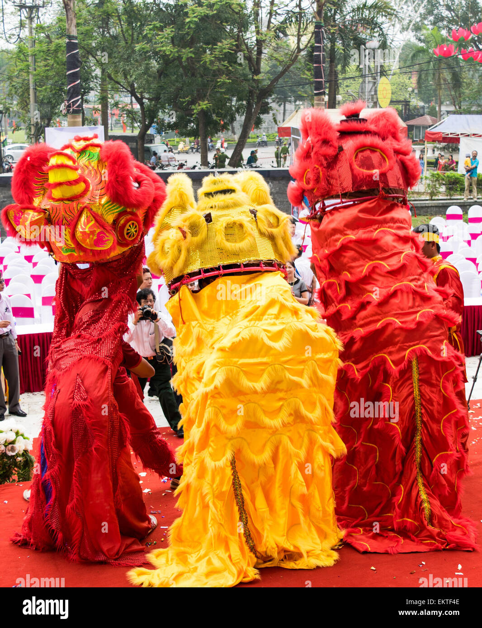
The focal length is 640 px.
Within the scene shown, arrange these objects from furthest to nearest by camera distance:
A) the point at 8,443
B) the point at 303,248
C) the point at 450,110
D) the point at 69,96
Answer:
the point at 450,110, the point at 69,96, the point at 303,248, the point at 8,443

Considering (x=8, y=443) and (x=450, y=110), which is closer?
(x=8, y=443)

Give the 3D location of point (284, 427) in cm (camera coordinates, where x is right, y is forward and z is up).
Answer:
(20, 296, -52)

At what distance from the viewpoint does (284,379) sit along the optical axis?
2.86 metres

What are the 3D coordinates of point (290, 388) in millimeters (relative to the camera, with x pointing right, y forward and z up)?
(222, 2900, -336)

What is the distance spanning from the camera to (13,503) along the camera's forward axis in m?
4.21

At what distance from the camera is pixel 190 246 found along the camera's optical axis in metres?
3.24

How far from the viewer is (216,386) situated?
2.83 meters

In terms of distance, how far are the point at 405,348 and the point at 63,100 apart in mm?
20822

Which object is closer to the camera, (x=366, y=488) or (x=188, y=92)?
(x=366, y=488)

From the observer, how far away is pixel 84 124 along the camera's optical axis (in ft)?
79.2

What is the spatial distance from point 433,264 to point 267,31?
57.7ft

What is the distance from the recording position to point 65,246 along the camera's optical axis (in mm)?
3484

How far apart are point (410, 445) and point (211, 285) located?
4.26ft

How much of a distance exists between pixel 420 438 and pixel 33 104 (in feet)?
70.2

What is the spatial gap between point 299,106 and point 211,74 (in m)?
10.4

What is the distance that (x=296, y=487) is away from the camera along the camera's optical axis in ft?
9.73

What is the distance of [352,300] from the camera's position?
343 centimetres

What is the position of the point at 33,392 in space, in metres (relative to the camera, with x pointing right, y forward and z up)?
(-2.29, 7.09, -0.87)

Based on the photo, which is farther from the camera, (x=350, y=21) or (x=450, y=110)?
(x=450, y=110)

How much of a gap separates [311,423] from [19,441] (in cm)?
235

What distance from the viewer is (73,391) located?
3.30 meters
